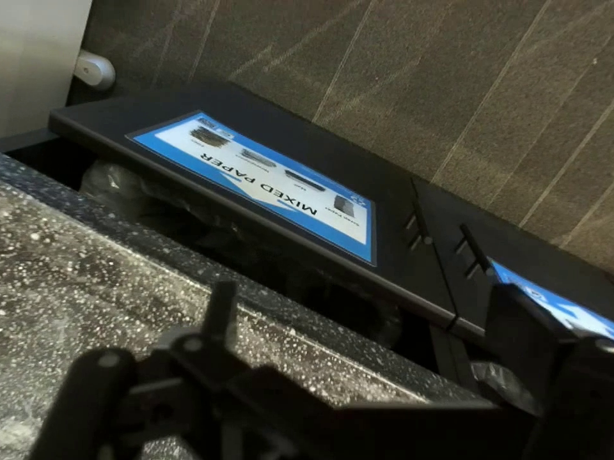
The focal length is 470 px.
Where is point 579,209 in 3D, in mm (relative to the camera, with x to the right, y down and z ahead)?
(595, -44, 1076)

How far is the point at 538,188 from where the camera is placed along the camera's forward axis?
1069 mm

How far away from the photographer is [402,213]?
2.347 ft

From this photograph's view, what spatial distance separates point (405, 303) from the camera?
0.476 meters

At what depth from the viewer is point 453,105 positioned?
1027 mm

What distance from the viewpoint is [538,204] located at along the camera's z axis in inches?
42.58

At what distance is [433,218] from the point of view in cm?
78.1

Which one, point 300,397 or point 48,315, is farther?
point 48,315

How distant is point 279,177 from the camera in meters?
0.588

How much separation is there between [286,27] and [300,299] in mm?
710

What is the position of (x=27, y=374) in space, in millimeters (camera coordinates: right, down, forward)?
(-209, 108, 337)

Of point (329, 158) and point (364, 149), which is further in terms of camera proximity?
point (364, 149)

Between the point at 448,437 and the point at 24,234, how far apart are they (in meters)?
0.295

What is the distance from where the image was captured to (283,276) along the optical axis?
0.525m

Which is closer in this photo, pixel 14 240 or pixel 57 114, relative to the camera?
pixel 14 240

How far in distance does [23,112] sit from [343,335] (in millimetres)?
989

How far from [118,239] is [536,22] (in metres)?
0.968

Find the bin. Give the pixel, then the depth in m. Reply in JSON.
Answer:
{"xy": [259, 188], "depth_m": 0.518}
